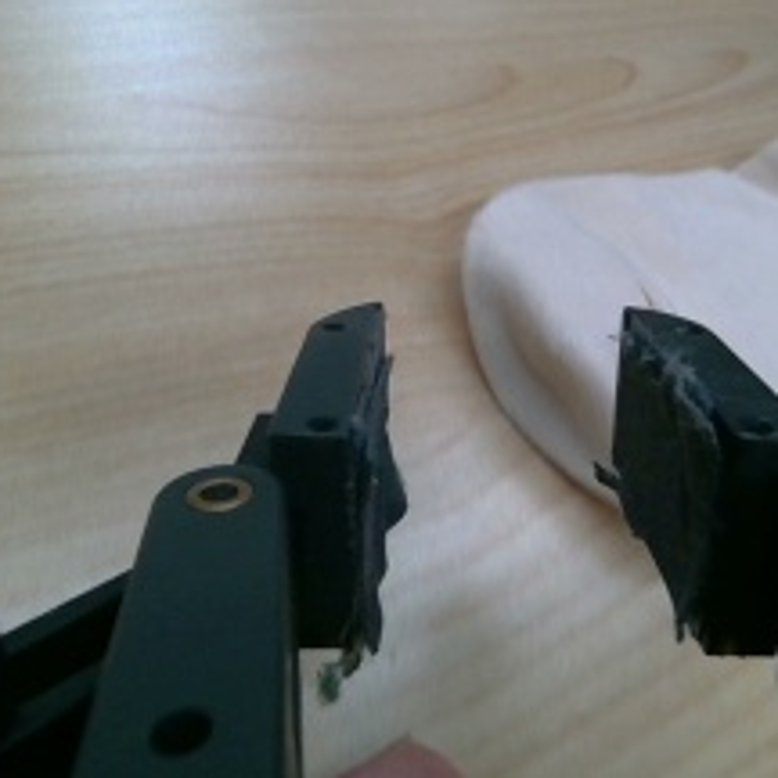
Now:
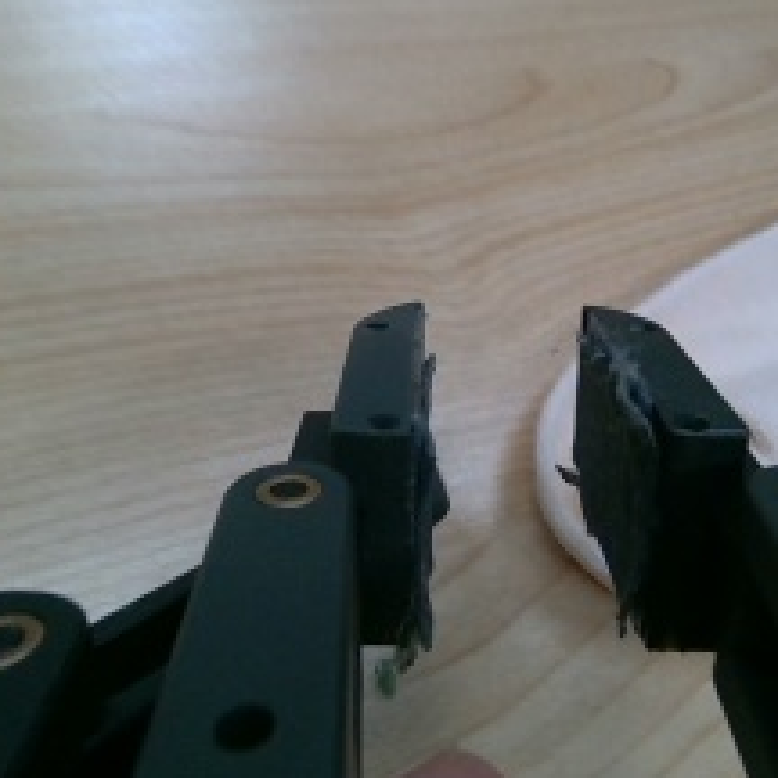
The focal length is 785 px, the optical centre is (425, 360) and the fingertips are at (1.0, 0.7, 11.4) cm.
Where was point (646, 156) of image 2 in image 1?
[607, 135]
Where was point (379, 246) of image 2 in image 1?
[375, 203]
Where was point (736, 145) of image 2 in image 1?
[688, 127]
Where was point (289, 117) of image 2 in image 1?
[295, 102]
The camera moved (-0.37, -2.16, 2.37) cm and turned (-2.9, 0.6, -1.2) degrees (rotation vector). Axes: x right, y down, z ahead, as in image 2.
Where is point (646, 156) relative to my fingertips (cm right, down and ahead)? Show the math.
In image 1: (607, 135)
Lens distortion: small
With the camera's turn undone = (607, 135) rotated by (2.9, -0.6, 1.2) degrees = (606, 96)
Disparity in y = 96 − 156 = -60 px
Pixels from centre = 96 − 360 = -264 px
Depth = (focal length × move down − pixels from centre × move ahead) ÷ disparity = (785 × (-2.16) − (-264) × 2.37) ÷ (-60) = (-1695.6 − (-625.68)) ÷ (-60) = -1069.92 ÷ (-60) = 17.8 cm
Right of the camera = (x − centre x) × depth ÷ focal length = (646 − 425) × 17.8 ÷ 785 = 5.0 cm
Down from the camera = (y − centre y) × depth ÷ focal length = (156 − 360) × 17.8 ÷ 785 = -4.6 cm
From the fingertips = (right, down, depth) − fingertips = (5.0, -4.6, 17.8) − (1.0, 0.7, 11.4) = (4.0, -5.3, 6.4) cm
Between the fingers? no
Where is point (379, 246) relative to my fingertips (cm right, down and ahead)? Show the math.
In image 1: (375, 203)
Lens distortion: small
With the camera's turn undone = (375, 203) rotated by (2.9, -0.6, 1.2) degrees = (370, 160)
Disparity in y = 160 − 246 = -86 px
Pixels from centre = 160 − 360 = -200 px
Depth = (focal length × move down − pixels from centre × move ahead) ÷ disparity = (785 × (-2.16) − (-200) × 2.37) ÷ (-86) = (-1695.6 − (-474)) ÷ (-86) = -1221.6 ÷ (-86) = 14.2 cm
Right of the camera = (x − centre x) × depth ÷ focal length = (379 − 425) × 14.2 ÷ 785 = -0.8 cm
Down from the camera = (y − centre y) × depth ÷ focal length = (246 − 360) × 14.2 ÷ 785 = -2.1 cm
From the fingertips = (right, down, depth) − fingertips = (-0.8, -2.1, 14.2) − (1.0, 0.7, 11.4) = (-1.8, -2.8, 2.8) cm
Between the fingers? no
